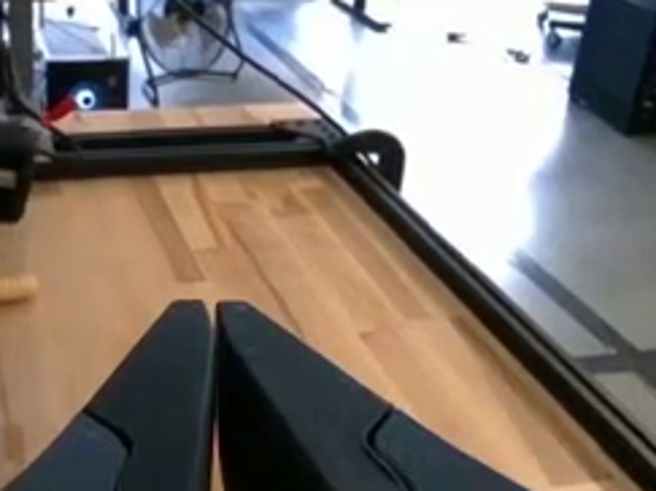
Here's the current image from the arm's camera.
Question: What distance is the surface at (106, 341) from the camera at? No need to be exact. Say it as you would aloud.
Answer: fifty-nine centimetres

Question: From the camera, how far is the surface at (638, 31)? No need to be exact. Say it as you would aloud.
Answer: three hundred thirty-five centimetres

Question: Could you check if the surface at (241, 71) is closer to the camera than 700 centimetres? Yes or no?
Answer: yes

